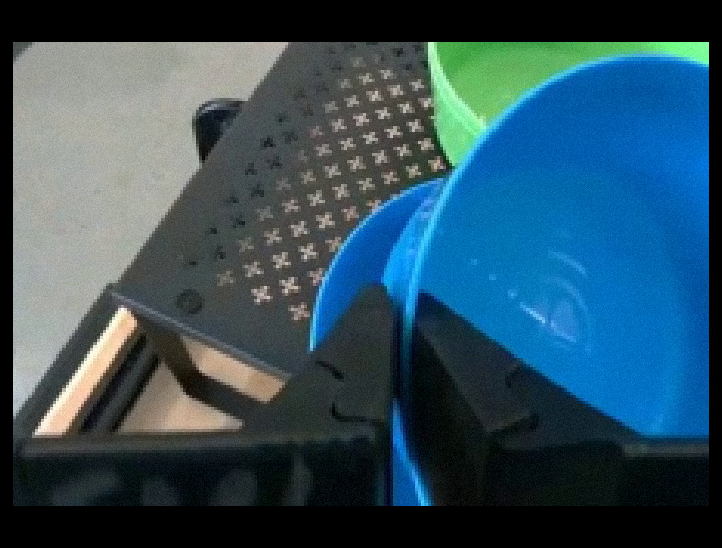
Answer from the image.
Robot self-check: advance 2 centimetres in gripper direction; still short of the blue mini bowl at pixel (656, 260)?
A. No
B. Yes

B

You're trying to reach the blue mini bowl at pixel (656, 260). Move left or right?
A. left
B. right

B

